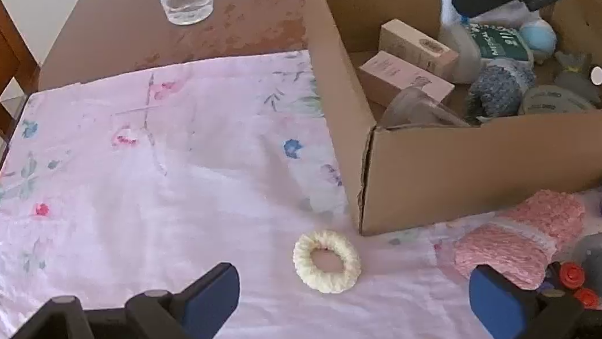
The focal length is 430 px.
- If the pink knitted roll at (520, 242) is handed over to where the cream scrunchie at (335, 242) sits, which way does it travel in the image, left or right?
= left
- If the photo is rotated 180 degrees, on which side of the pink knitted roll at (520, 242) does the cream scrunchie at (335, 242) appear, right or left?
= right
